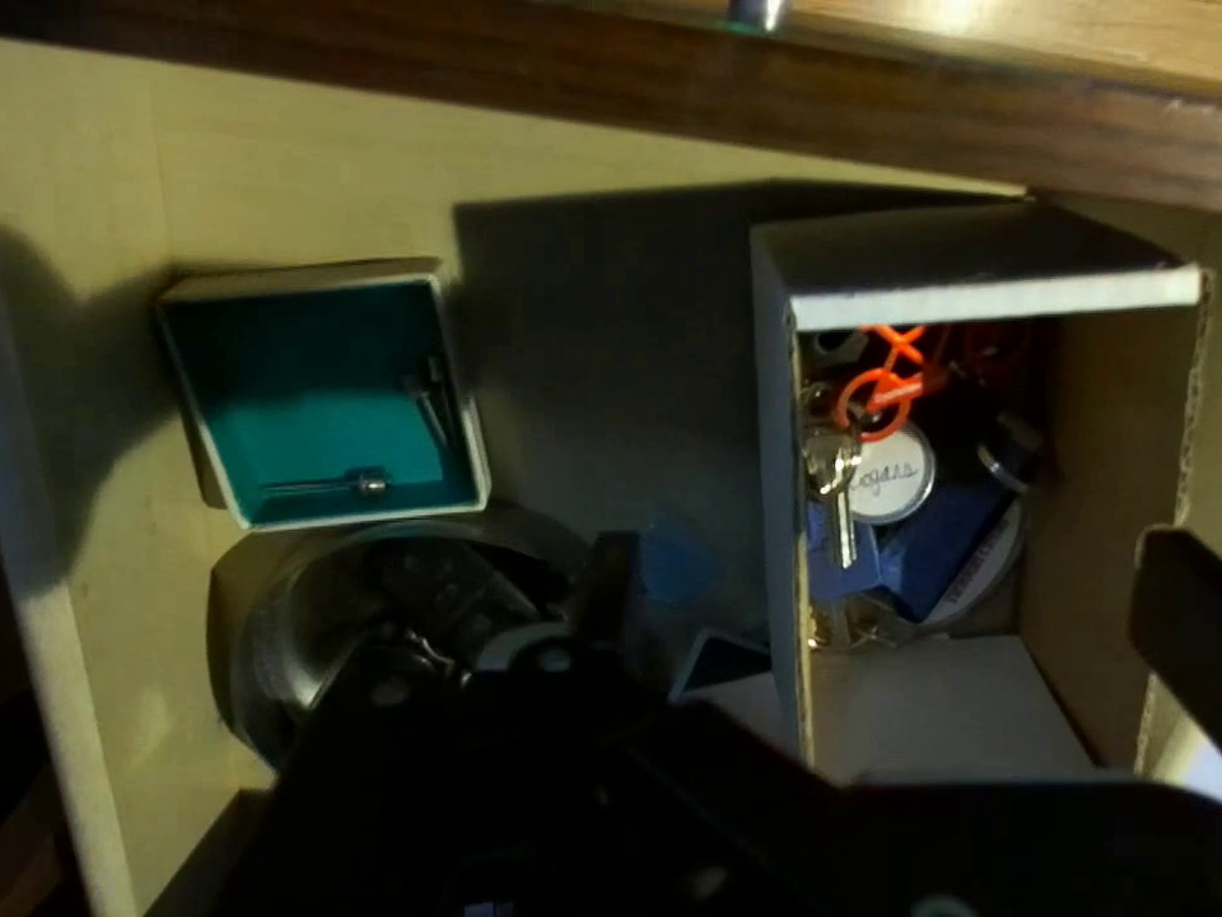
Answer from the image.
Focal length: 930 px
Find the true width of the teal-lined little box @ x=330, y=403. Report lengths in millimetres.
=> 74mm, roughly.
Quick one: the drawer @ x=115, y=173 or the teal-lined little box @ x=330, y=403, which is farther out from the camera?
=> Looks like the teal-lined little box.
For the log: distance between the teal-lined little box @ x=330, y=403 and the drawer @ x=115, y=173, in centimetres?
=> About 7.4cm apart.
